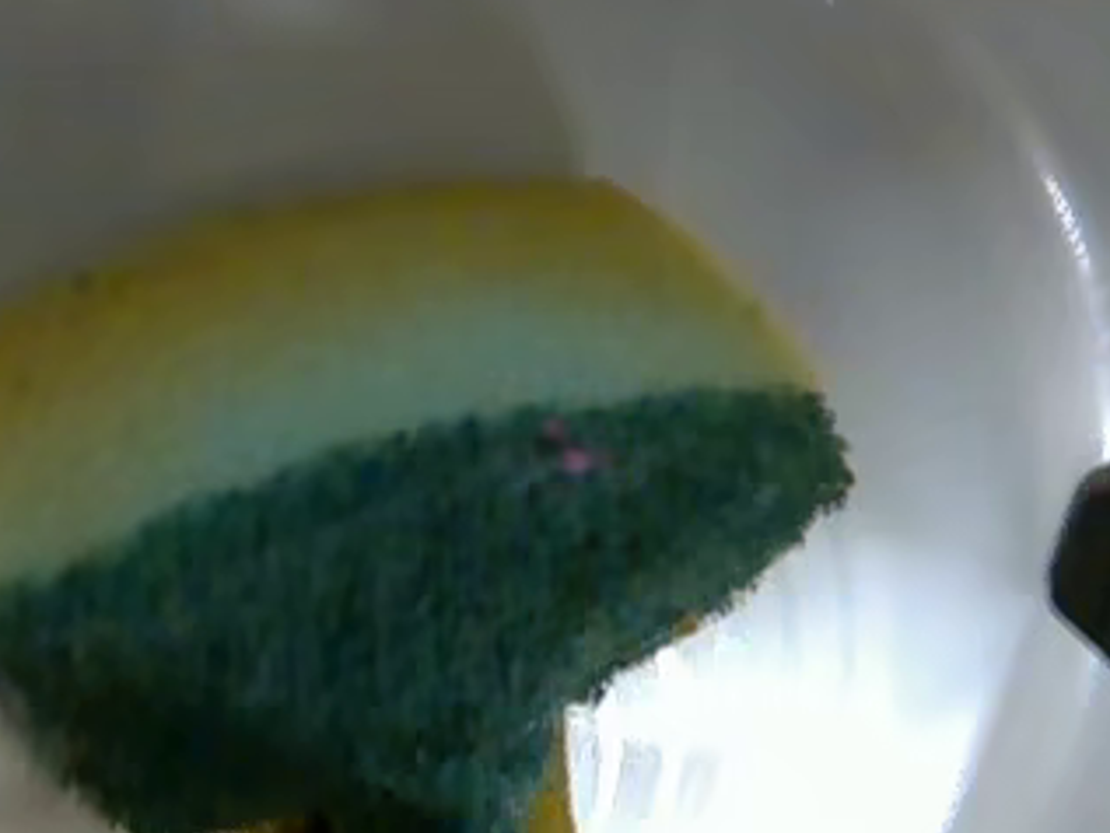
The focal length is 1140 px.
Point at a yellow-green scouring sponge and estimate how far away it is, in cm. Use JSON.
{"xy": [386, 565], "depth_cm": 7.5}
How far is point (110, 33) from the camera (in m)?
0.075
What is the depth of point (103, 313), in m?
0.079
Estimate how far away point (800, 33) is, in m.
0.093
